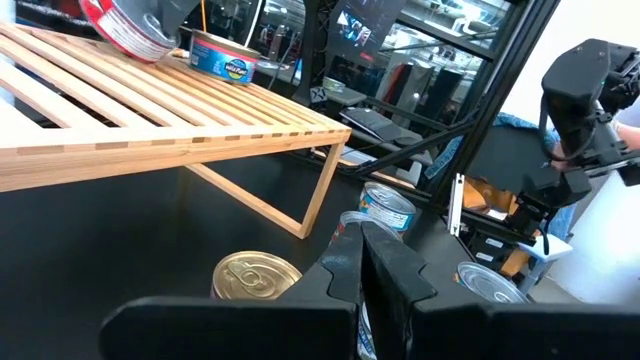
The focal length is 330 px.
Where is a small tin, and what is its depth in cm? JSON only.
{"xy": [385, 205], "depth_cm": 48.5}
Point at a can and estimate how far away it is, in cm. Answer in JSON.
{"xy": [223, 59], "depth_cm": 32.8}
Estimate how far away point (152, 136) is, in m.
0.131
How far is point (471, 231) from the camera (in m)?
0.719
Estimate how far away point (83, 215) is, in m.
0.333
